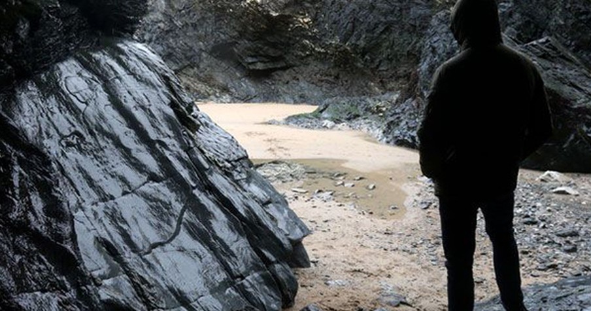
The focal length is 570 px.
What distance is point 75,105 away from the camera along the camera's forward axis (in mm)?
3258

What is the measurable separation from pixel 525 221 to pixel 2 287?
4474 millimetres

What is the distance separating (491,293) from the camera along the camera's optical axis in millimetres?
3797

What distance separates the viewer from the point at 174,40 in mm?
20672

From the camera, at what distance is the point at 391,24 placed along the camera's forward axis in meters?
19.9

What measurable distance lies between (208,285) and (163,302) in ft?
1.08

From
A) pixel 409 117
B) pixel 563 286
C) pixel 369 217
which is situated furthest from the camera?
pixel 409 117

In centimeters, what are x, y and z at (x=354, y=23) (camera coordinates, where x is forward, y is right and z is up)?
(2036, 213, 475)

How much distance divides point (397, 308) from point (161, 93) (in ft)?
6.95

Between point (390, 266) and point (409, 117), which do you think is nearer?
point (390, 266)

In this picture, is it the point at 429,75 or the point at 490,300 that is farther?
the point at 429,75

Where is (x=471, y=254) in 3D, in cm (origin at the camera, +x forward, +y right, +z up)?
(230, 72, -40)

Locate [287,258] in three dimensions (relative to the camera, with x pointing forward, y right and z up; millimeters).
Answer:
(3955, -53, -718)

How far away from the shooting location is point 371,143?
1039cm

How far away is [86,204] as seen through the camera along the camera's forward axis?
2.94 metres

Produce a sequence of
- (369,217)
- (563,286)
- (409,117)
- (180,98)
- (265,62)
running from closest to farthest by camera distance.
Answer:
(563,286) < (180,98) < (369,217) < (409,117) < (265,62)

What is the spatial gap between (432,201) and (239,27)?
15.4m

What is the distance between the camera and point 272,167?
7.87 m

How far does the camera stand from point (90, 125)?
3250 millimetres

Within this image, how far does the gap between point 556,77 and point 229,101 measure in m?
12.3

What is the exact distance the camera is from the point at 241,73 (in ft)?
65.9

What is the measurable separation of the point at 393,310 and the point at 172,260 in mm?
1483
